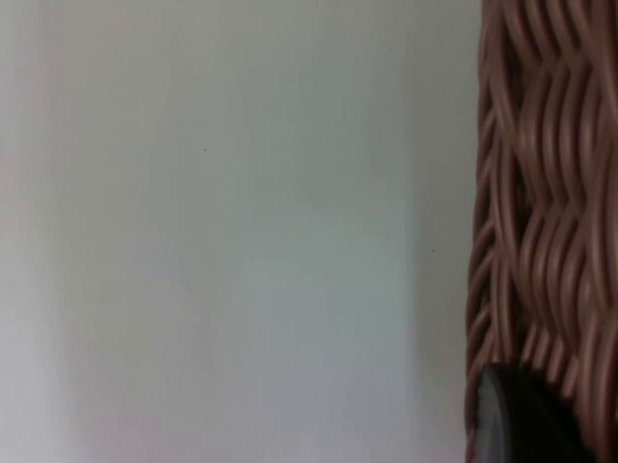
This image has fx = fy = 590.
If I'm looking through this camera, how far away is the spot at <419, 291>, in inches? Depth: 11.5 inches.
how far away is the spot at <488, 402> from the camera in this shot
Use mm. It's roughly 124 millimeters from the lens.
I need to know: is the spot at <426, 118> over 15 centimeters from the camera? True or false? true
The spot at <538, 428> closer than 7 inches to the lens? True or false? true
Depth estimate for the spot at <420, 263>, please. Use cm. It's roughly 29.0 centimeters from the lens.
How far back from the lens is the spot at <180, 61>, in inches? It's 9.3 inches away.
